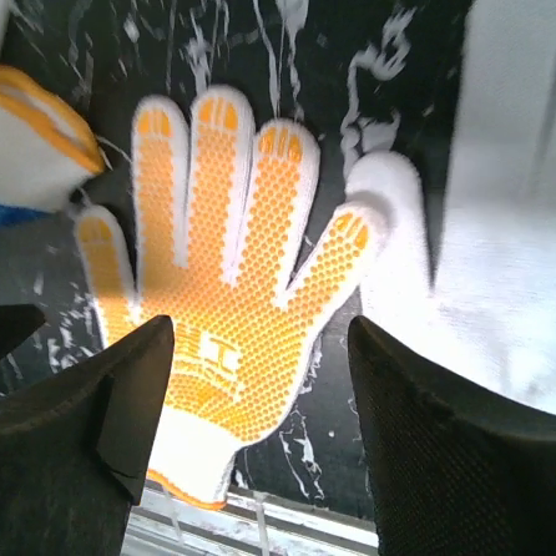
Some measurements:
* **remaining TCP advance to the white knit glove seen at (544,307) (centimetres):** 2.3
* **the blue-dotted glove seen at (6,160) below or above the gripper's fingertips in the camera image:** above
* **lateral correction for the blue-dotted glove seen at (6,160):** left
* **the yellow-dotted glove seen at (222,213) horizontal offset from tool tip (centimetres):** left: 1.9
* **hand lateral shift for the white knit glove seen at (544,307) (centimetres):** right: 10.5
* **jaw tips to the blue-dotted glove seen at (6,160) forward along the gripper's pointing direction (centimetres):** 11.1
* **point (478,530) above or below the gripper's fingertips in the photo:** below
